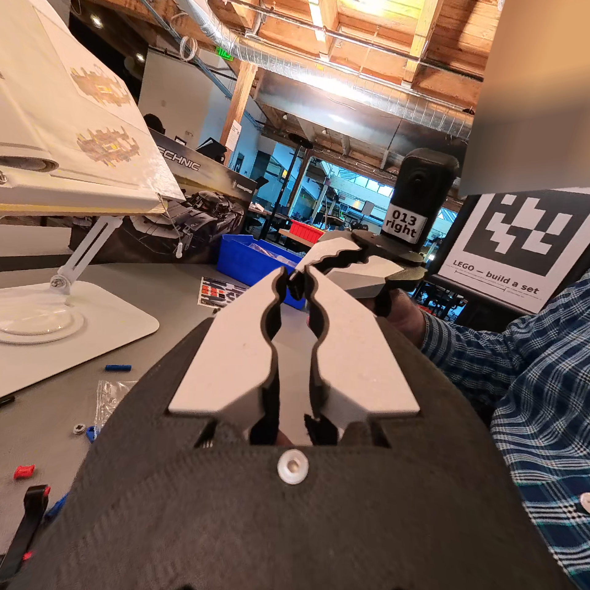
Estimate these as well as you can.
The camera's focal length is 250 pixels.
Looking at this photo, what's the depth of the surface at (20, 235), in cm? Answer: Approximately 45.3 cm
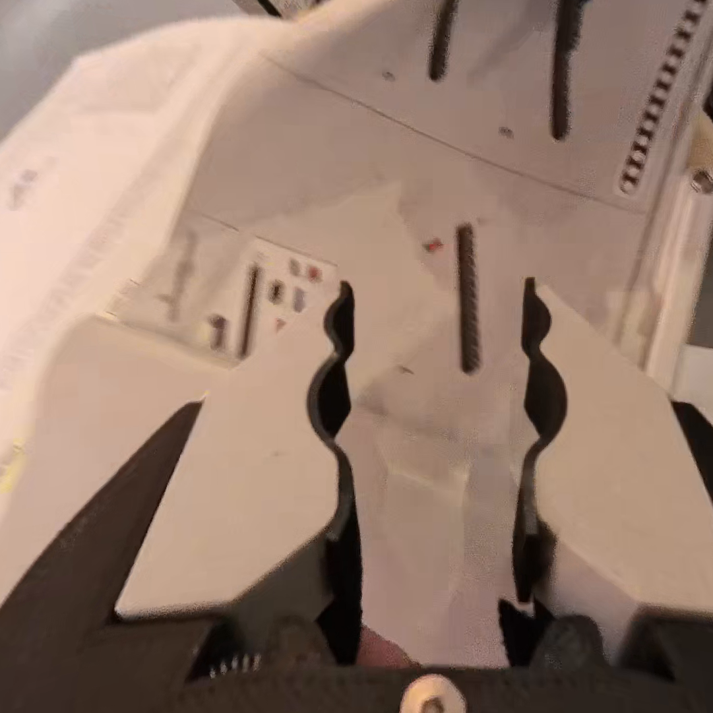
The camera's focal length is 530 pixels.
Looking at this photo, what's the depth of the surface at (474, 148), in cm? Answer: Approximately 22.2 cm
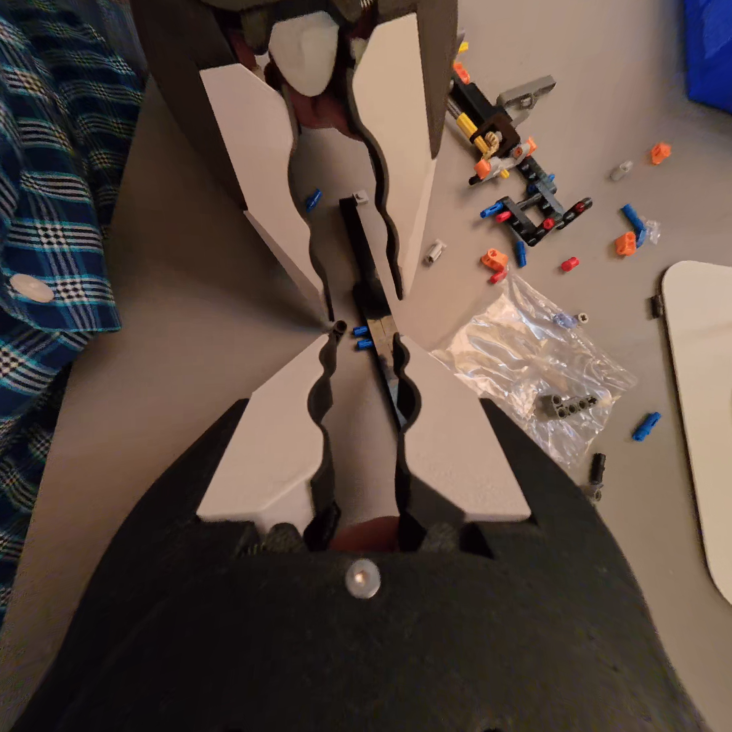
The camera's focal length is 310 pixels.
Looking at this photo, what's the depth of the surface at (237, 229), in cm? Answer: Approximately 17.9 cm
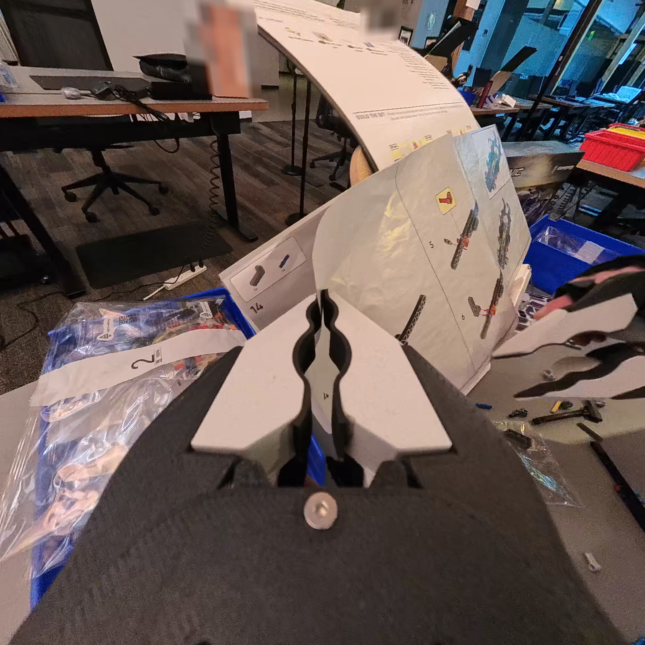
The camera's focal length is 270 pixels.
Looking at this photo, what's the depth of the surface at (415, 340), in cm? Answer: Approximately 19.4 cm
